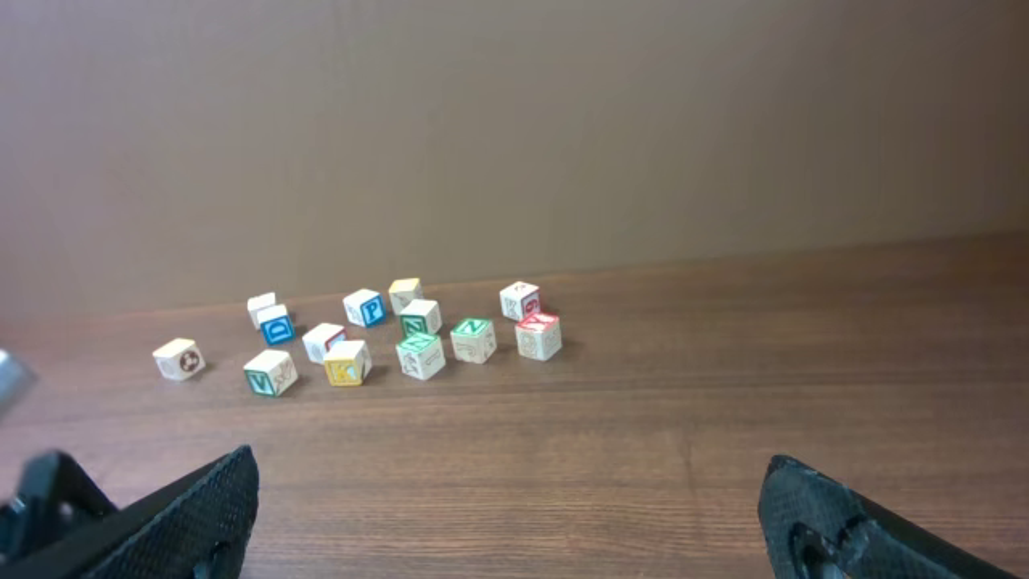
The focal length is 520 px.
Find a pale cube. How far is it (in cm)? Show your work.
Location: (269, 370)
Endpoints: (250, 383), (293, 362)
Size in pixels = √((293 - 250)² + (383 - 362)²) = 48 px
Real size ≈ 4.3 cm
Depth = focal length × real size / size in pixels = 520 × 4.3 / 48 = 46.6 cm
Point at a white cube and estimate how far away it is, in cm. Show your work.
Location: (327, 335)
Endpoints: (307, 355), (336, 325)
Size in pixels = √((336 - 307)² + (355 - 325)²) = 42 px
Real size ≈ 3.9 cm
Depth = focal length × real size / size in pixels = 520 × 3.9 / 42 = 48.3 cm
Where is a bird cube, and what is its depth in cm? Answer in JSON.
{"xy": [180, 361], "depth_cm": 52.1}
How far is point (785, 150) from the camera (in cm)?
55.6
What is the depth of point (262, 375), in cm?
46.8
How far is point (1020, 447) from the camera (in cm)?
30.9
